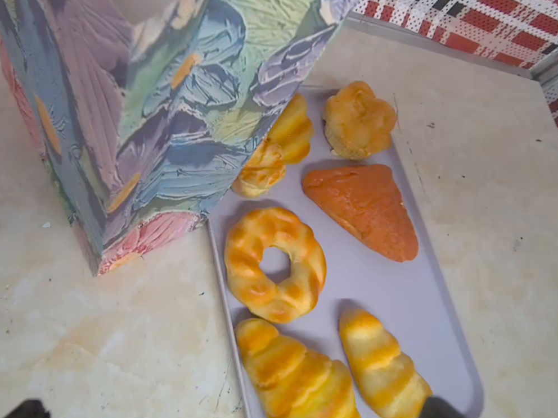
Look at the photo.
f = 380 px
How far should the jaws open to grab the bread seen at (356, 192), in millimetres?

Width-wise, the bread seen at (356, 192) comes in at 74 millimetres.

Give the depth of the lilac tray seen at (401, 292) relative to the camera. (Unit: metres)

The distance between the lens and the lilac tray seen at (401, 292) is 0.424 metres.

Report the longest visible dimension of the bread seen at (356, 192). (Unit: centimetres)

At full length, the bread seen at (356, 192) measures close to 12.4 centimetres.

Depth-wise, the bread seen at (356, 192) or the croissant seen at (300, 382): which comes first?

Comparing the bread seen at (356, 192) with the croissant seen at (300, 382), the nearer to the camera is the croissant.

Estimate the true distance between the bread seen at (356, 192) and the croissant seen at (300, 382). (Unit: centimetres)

The straight-line distance between the bread seen at (356, 192) and the croissant seen at (300, 382) is 19.1 centimetres.

